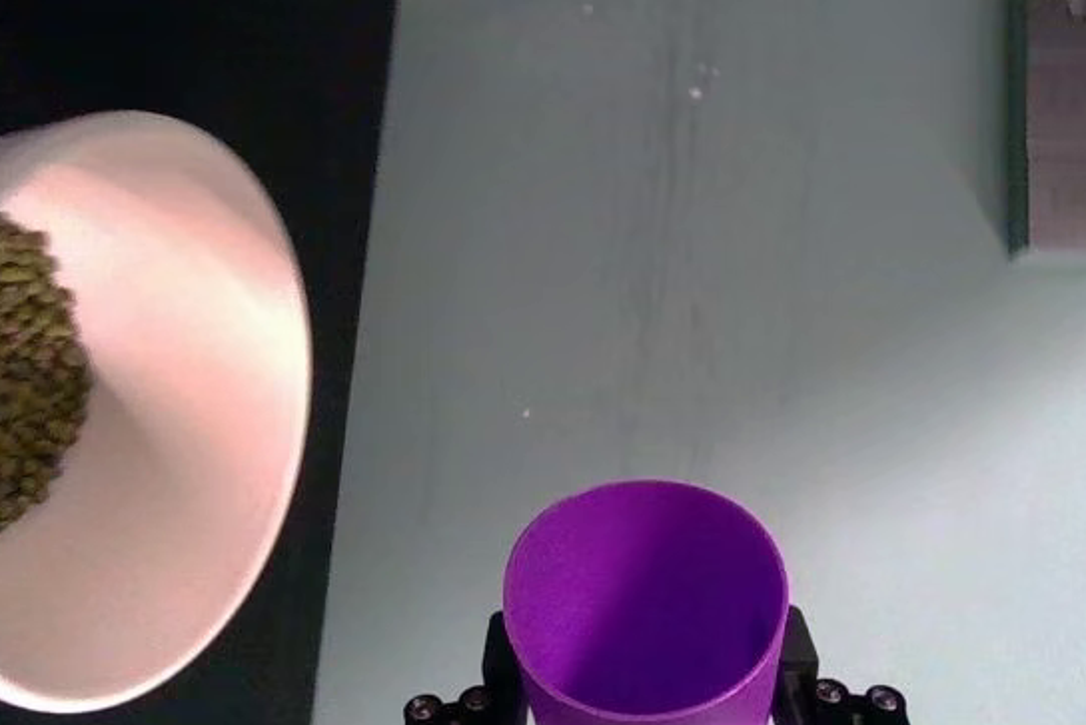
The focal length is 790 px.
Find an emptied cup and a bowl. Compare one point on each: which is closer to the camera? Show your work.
Emptied cup: at (643, 638), depth ~ 16.7 cm
Bowl: at (194, 410), depth ~ 24.2 cm
Comparison: 16.7 < 24.2
Answer: emptied cup
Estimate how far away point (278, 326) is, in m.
0.240
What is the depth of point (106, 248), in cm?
21.8
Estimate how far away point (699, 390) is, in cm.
72.4
